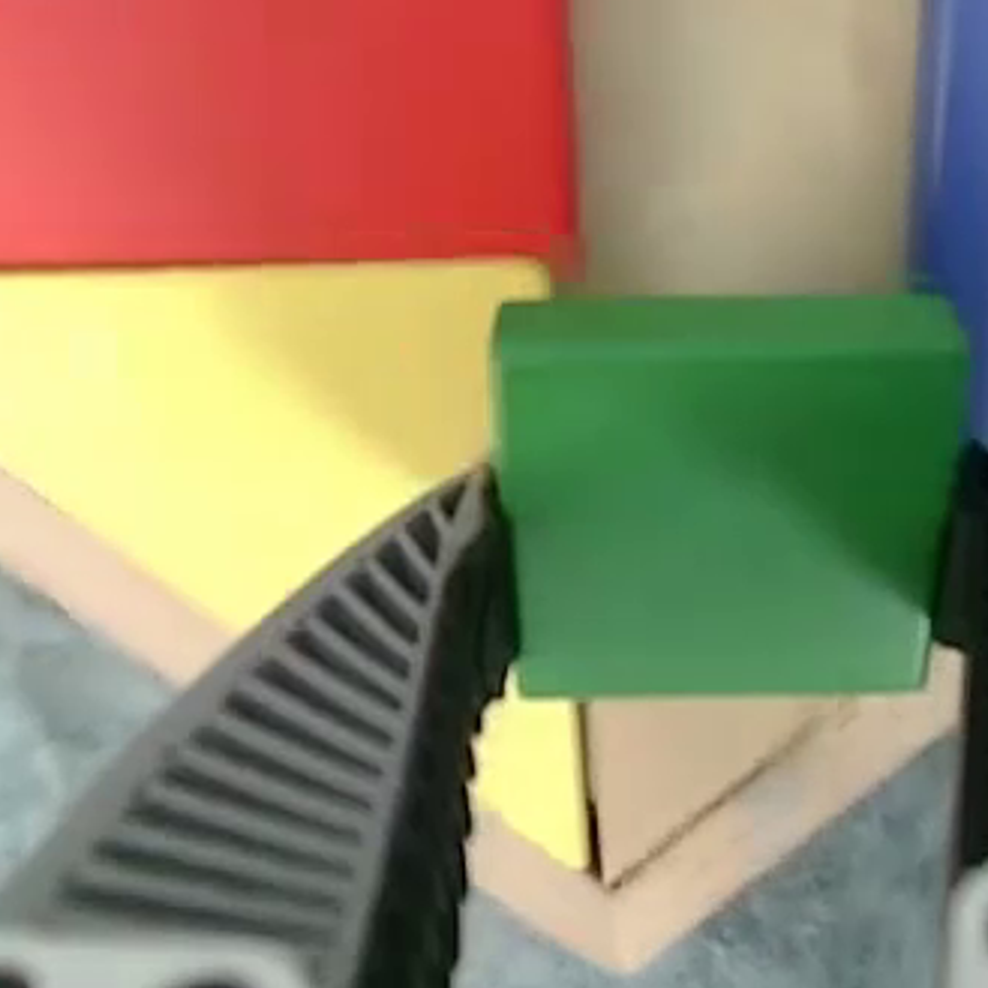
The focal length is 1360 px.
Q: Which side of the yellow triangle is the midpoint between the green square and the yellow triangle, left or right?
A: right
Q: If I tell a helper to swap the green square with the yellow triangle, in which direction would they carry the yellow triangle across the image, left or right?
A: right
